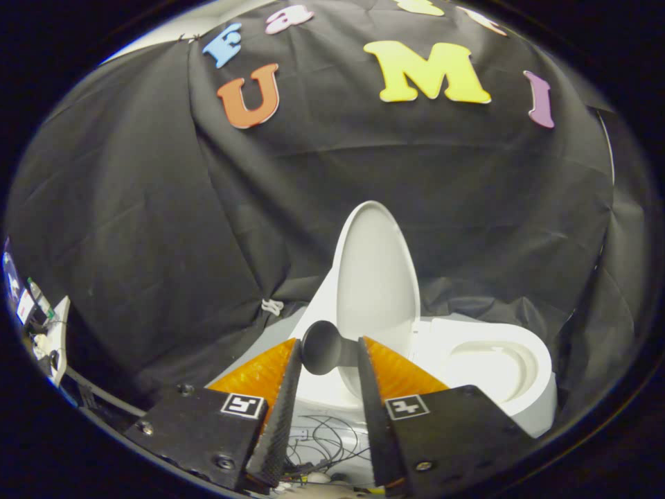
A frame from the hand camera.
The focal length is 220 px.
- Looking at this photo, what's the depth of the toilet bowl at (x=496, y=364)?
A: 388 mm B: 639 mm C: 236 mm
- A: 388 mm
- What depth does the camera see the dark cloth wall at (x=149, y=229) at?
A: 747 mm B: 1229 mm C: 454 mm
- A: 747 mm
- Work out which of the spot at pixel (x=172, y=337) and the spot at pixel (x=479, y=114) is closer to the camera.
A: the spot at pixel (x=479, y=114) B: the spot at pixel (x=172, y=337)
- A: the spot at pixel (x=479, y=114)
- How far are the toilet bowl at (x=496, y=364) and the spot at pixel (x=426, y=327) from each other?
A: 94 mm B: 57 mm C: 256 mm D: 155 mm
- C: 256 mm
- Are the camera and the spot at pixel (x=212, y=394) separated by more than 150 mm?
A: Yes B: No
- B: No
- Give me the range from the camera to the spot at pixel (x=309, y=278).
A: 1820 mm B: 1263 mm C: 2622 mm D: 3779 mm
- B: 1263 mm
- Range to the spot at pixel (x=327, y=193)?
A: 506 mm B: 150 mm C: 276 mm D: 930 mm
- D: 930 mm
